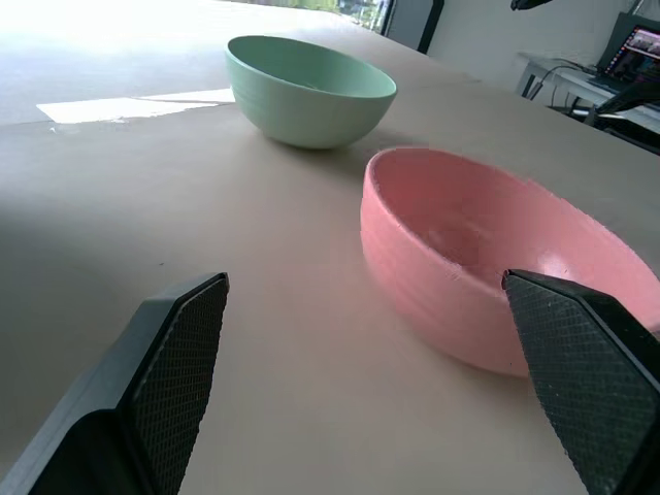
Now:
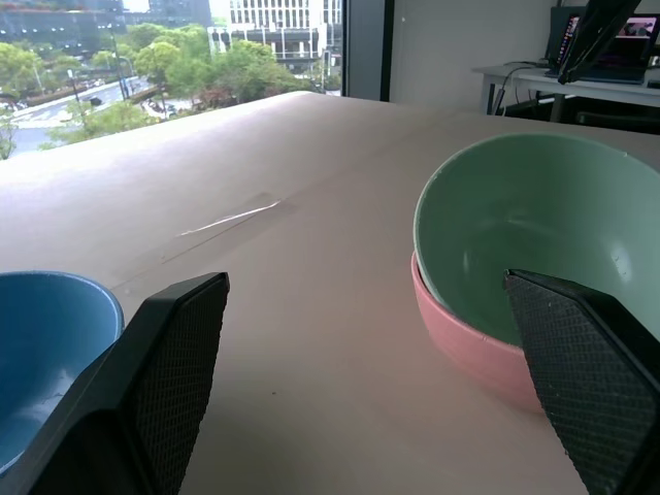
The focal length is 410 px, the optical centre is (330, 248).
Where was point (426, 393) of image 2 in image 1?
[348, 316]
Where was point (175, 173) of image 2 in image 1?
[180, 58]
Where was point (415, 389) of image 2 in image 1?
[338, 310]
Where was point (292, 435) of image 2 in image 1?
hidden
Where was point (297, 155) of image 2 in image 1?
hidden
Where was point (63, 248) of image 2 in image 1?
[35, 88]
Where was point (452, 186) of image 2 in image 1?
moved
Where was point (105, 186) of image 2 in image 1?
[103, 48]
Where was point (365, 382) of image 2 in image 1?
[291, 289]
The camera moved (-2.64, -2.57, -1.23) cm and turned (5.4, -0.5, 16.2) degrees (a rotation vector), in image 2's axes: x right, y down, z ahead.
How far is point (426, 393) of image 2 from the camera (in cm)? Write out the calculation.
Match in image 1: (348, 316)
Lens distortion: small
With the camera's turn undone = (348, 316) rotated by (-5.4, 0.5, -16.2) degrees = (376, 348)
Disparity in x = 376 - 426 = -50 px
Pixels from centre = 376 - 330 = 46 px
Depth = (focal length * move right - pixels from centre * move ahead) / disparity = (410 * (-2.64) - 46 * (-1.23)) / (-50) = (-1082.4 - (-56.58)) / (-50) = -1025.82 / (-50) = 20.5 cm
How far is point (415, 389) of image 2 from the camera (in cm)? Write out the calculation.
Match in image 1: (338, 310)
Lens distortion: small
With the camera's turn undone = (338, 310) rotated by (-5.4, 0.5, -16.2) degrees = (365, 344)
Disparity in x = 365 - 415 = -50 px
Pixels from centre = 365 - 330 = 35 px
Depth = (focal length * move right - pixels from centre * move ahead) / disparity = (410 * (-2.64) - 35 * (-1.23)) / (-50) = (-1082.4 - (-43.05)) / (-50) = -1039.35 / (-50) = 20.8 cm
